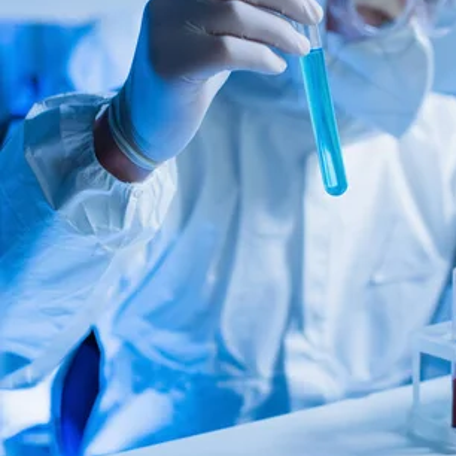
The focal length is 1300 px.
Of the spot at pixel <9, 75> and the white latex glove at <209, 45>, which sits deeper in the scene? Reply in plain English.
Of the two, the spot at pixel <9, 75> and the white latex glove at <209, 45>, the farther is the spot at pixel <9, 75>.
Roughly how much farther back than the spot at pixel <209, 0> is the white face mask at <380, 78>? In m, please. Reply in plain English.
The depth gap between the spot at pixel <209, 0> and the farther white face mask at <380, 78> is 0.3 meters.
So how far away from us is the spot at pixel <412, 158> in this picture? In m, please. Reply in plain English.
Looking through the camera, the spot at pixel <412, 158> is about 1.3 meters away.
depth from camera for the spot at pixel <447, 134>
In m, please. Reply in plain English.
The camera is separated from the spot at pixel <447, 134> by 1.4 meters.
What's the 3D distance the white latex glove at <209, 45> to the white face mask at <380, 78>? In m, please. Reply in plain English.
The real-world distance between the white latex glove at <209, 45> and the white face mask at <380, 78> is approximately 0.3 meters.
